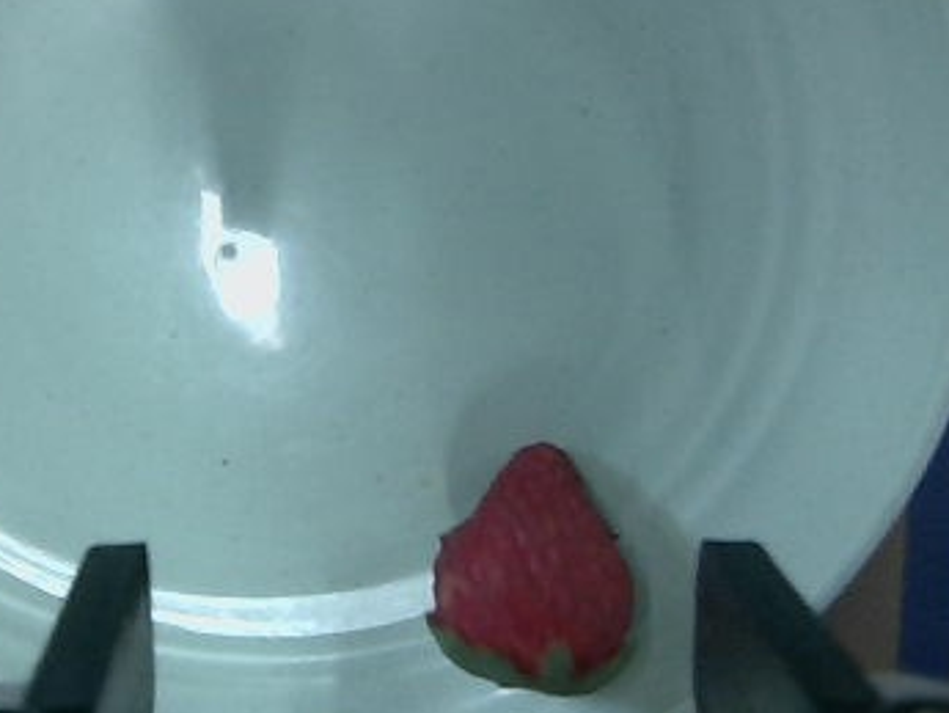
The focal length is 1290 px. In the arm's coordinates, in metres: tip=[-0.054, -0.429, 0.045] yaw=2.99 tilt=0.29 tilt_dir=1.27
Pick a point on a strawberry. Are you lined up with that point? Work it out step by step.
Strawberry: at (535, 590)
Where the gripper would land: (425, 403)
Gap right in the picture ≈ 0.016 m
Gap up in the picture ≈ -0.018 m
Picture right, in the arm's axes = (cos(yaw), sin(yaw)) = (cos(2.99), sin(2.99)) = (-0.989, 0.151)
Picture up, in the arm's axes = (-sin(yaw), cos(yaw)) = (-0.151, -0.989)
Move = gap right × picture right + gap up × picture up = 0.016 × (-0.989, 0.151) + (-0.018) × (-0.151, -0.989) = (-0.013, 0.020) m
Goal = tip + move = (-0.054, -0.429) + (-0.013, 0.020) = (-0.067, -0.409) m
Length of the move = √((-0.013)² + 0.020²) = 0.024 m
Lined up (within 0.02 m)? 0.024 ≥ 0.02, so no
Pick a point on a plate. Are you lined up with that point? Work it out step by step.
Plate: at (185, 94)
Where the gripper would land: (425, 403)
Gap right in the picture ≈ -0.033 m
Gap up in the picture ≈ 0.051 m
Picture right, in the arm's axes = (cos(yaw), sin(yaw)) = (cos(2.99), sin(2.99)) = (-0.989, 0.151)
Picture up, in the arm's axes = (-sin(yaw), cos(yaw)) = (-0.151, -0.989)
Move = gap right × picture right + gap up × picture up = -0.033 × (-0.989, 0.151) + 0.051 × (-0.151, -0.989) = (0.025, -0.055) m
Goal = tip + move = (-0.054, -0.429) + (0.025, -0.055) = (-0.029, -0.484) m
Length of the move = √(0.025² + (-0.055)²) = 0.060 m
Lined up (within 0.02 m)? 0.060 ≥ 0.02, so no
